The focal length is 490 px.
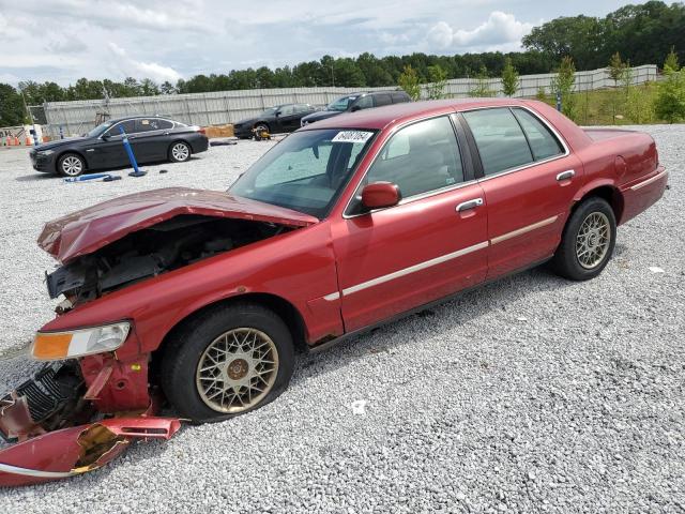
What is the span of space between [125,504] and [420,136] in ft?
9.13

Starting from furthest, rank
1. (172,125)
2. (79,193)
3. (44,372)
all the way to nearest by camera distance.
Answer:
(172,125) > (79,193) > (44,372)

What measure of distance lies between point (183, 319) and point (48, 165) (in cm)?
1244

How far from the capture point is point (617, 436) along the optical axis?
97.0 inches

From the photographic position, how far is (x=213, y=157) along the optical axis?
15.3 metres

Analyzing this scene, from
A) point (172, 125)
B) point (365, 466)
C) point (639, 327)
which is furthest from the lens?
point (172, 125)

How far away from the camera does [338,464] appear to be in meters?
2.46

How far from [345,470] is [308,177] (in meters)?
2.04

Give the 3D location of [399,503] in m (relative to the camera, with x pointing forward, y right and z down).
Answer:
(2.18, 0.25, 1.09)

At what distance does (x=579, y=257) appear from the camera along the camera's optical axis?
4223 millimetres

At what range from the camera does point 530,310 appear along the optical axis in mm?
3893

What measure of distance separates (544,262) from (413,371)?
5.67 ft

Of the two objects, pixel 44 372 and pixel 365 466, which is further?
pixel 44 372

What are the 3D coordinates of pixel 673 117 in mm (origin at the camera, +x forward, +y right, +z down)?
(20578, 13889, -5856)

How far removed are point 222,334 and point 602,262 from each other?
3.42 m

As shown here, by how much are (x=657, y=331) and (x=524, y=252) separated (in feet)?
3.39

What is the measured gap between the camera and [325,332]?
3.05 m

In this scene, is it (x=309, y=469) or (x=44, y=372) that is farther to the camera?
(x=44, y=372)

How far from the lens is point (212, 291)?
2.62 m

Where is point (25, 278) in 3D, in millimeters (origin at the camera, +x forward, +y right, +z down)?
(5656, -3657, 253)

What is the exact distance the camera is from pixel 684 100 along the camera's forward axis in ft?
66.3

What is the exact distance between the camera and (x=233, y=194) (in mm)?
3740

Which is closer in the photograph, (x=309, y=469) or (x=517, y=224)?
(x=309, y=469)
